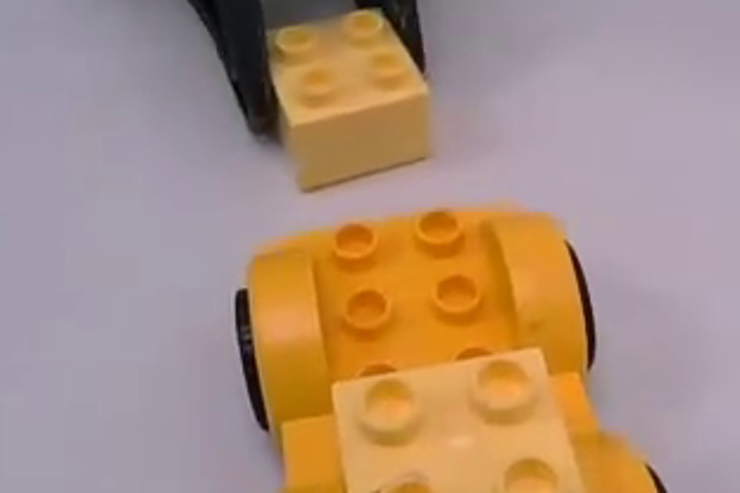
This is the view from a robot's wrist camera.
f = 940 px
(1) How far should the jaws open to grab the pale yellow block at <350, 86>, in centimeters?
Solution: 3cm.
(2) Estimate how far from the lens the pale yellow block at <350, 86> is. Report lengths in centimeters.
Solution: 21cm.
